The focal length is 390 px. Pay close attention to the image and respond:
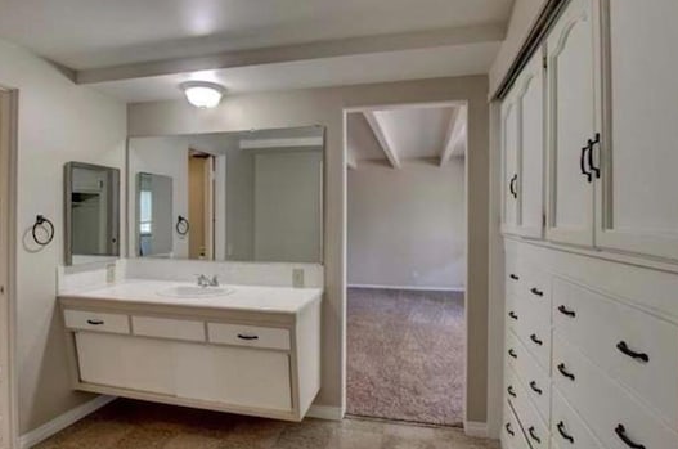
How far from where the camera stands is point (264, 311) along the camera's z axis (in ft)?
7.04

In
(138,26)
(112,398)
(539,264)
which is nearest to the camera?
(539,264)

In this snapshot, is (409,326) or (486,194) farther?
(409,326)

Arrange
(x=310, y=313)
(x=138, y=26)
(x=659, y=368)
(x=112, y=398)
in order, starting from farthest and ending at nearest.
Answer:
(x=112, y=398) → (x=310, y=313) → (x=138, y=26) → (x=659, y=368)

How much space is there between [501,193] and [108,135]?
2770 millimetres

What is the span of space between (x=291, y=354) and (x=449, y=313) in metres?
3.93

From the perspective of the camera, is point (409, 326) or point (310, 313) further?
point (409, 326)

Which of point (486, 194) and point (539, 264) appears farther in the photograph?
point (486, 194)

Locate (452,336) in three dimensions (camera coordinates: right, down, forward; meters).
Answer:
(1.27, 1.26, 4.55)

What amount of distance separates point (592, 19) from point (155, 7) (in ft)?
5.88

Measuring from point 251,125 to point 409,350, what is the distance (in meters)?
2.72

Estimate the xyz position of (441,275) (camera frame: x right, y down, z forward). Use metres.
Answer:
(1.85, 0.92, 7.20)

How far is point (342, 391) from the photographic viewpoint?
267 centimetres

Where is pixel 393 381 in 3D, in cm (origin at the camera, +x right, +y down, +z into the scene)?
(44, 128, 328)

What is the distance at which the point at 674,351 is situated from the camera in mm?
787

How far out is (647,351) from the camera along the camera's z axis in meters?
0.88

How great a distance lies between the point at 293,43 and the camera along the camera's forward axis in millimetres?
2170

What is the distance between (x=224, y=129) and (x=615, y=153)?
8.07ft

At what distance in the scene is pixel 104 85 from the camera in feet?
8.37

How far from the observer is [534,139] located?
1643mm

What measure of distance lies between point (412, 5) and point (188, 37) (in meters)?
1.22

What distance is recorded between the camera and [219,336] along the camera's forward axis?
7.34 feet

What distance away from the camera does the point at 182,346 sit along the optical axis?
233 centimetres
